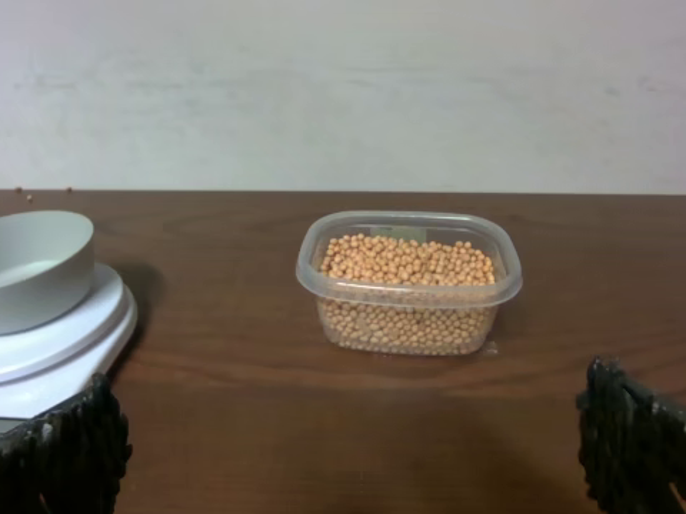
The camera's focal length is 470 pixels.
The camera sees the spot at pixel column 665, row 210 at a depth of 556 mm.
The camera sees the spot at pixel column 619, row 313 at a depth of 393 mm.
The camera sees the spot at pixel column 319, row 233 at a depth of 372 mm.
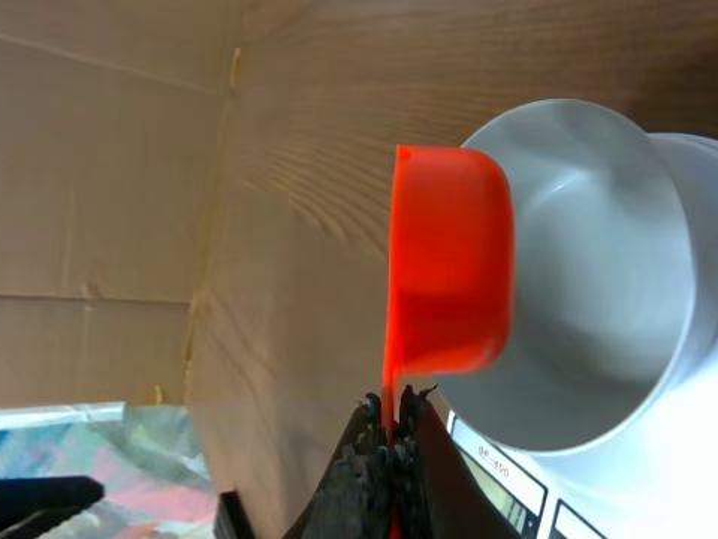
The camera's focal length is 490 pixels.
The camera sees the spot at pixel column 605, row 463 at a depth of 181 mm.
The camera sees the spot at pixel column 252, row 74 at a depth of 756 mm.
The camera sees the spot at pixel column 398, row 346 at a depth of 100 mm.
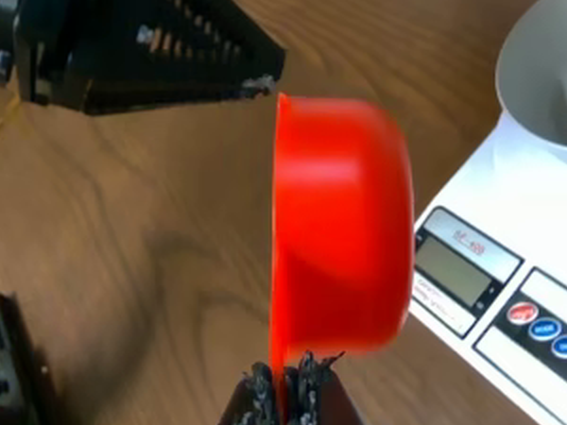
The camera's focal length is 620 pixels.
The camera sees the spot at pixel column 152, row 259 at a depth of 555 mm.
The camera sees the spot at pixel column 394, row 201 at a depth of 104 mm.
The camera sees the spot at pixel column 237, row 416 at a depth of 84 mm.
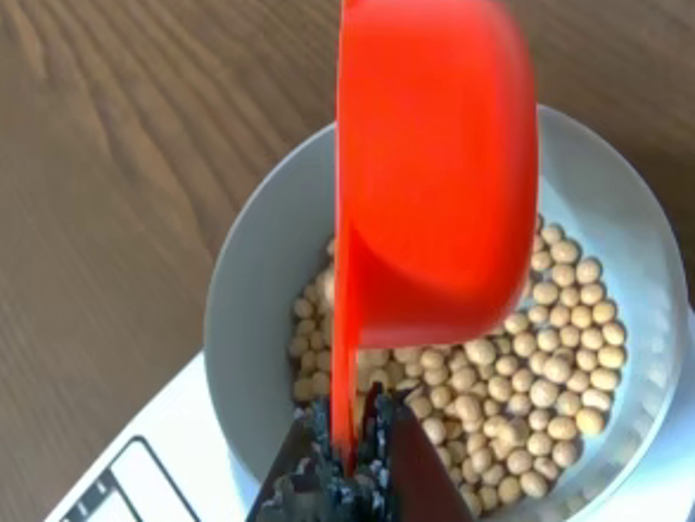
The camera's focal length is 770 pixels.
The camera sees the spot at pixel column 440, row 288 at a depth of 100 mm.
The camera sees the spot at pixel column 48, row 86 at a depth of 391 mm.
The camera sees the spot at pixel column 456, row 96 at a depth of 100 mm.
